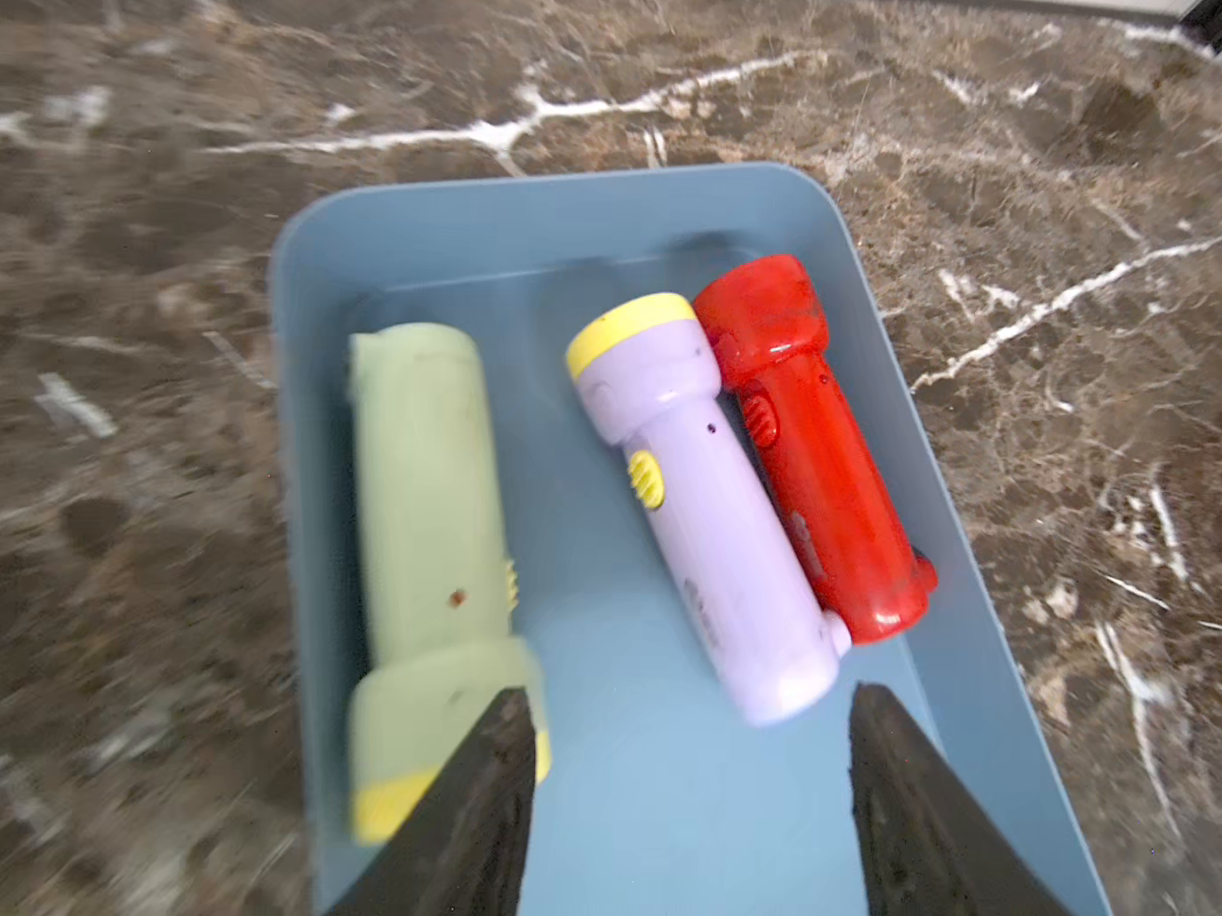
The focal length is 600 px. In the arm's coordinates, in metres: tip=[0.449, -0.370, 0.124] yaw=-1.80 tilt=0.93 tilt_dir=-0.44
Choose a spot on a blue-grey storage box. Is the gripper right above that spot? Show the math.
Blue-grey storage box: pixel (689, 813)
Spot straight below the gripper: (601, 703)
Gap right in the image ≈ 0.028 m
Gap up in the image ≈ -0.028 m
Image right, in the arm's axes = (cos(yaw), sin(yaw)) = (cos(-1.80), sin(-1.80)) = (-0.227, -0.974)
Image up, in the arm's axes = (-sin(yaw), cos(yaw)) = (0.974, -0.227)
Move = gap right * image right + gap up * image up = 0.028 * (-0.227, -0.974) + (-0.028) * (0.974, -0.227) = (-0.034, -0.021) m
Target = tip + move = (0.449, -0.370) + (-0.034, -0.021) = (0.415, -0.391) m
Distance to move = sqrt((-0.034)^2 + (-0.021)^2) = 0.040 m
Lined up (within 0.02 m)? 0.040 >= 0.02, so no
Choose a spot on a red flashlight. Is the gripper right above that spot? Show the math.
Red flashlight: pixel (760, 309)
Spot straight below the gripper: (601, 703)
Gap right in the image ≈ 0.041 m
Gap up in the image ≈ 0.111 m
Image right, in the arm's axes = (cos(yaw), sin(yaw)) = (cos(-1.80), sin(-1.80)) = (-0.227, -0.974)
Image up, in the arm's axes = (-sin(yaw), cos(yaw)) = (0.974, -0.227)
Move = gap right * image right + gap up * image up = 0.041 * (-0.227, -0.974) + 0.111 * (0.974, -0.227) = (0.099, -0.065) m
Target = tip + move = (0.449, -0.370) + (0.099, -0.065) = (0.548, -0.435) m
Distance to move = sqrt(0.099^2 + (-0.065)^2) = 0.118 m
Lined up (within 0.02 m)? 0.118 >= 0.02, so no
